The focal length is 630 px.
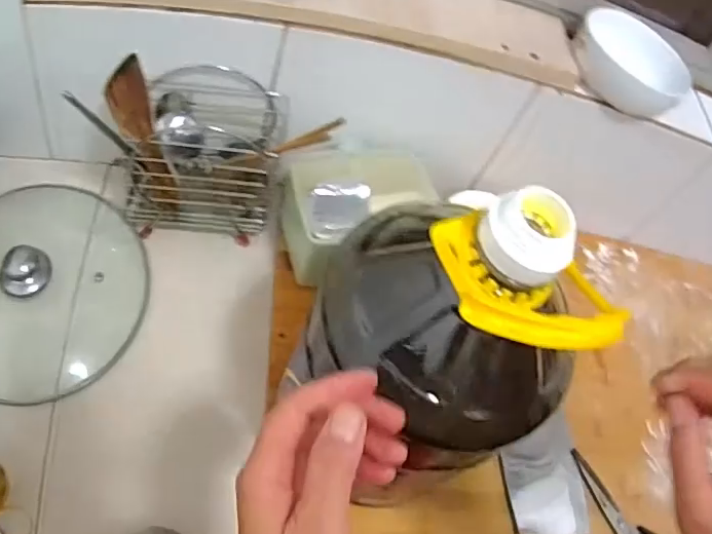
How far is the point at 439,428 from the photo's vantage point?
34.0cm

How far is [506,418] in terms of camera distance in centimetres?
34.8

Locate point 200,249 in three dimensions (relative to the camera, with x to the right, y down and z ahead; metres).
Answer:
(-0.168, -0.021, 0.678)

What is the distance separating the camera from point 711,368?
0.266m

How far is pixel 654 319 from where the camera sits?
2.549 ft

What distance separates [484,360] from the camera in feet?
1.131

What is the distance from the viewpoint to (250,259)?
2.242 feet

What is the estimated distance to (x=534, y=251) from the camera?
30.4 centimetres

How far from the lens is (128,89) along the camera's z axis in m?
0.520

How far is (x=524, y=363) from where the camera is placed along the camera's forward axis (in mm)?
356
